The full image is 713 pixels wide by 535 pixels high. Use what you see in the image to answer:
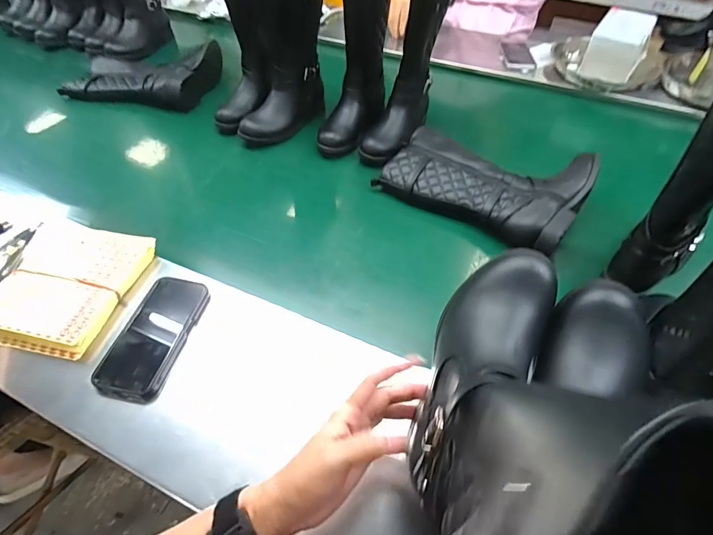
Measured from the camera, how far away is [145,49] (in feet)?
3.775

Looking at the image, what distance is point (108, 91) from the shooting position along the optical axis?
95.1 cm

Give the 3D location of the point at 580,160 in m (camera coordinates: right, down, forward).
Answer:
(0.381, -0.182, 0.676)

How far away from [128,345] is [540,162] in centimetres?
148.9

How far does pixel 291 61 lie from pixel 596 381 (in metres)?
0.764

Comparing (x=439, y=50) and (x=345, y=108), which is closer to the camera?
(x=345, y=108)

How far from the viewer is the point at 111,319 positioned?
540mm

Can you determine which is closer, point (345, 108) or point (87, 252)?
point (87, 252)

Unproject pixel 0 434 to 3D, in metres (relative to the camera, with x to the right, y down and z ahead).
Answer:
(-0.603, 0.282, 0.668)

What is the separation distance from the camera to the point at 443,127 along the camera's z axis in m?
1.656

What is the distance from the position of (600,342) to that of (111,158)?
1515 millimetres

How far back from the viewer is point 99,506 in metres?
1.047

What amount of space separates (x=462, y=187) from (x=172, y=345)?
0.512m

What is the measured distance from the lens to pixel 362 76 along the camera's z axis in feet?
2.637

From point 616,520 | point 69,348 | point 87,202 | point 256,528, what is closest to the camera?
point 616,520

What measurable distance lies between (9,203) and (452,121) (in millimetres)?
1459

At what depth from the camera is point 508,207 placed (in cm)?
64.3

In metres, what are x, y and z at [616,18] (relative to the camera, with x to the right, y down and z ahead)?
(0.593, -0.570, 0.907)

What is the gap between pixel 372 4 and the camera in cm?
72.5

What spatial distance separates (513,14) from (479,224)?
0.995 meters

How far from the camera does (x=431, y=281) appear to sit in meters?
0.601

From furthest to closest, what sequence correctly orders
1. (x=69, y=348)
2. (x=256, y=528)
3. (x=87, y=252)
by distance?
(x=87, y=252), (x=69, y=348), (x=256, y=528)

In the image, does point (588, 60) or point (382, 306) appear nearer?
point (382, 306)
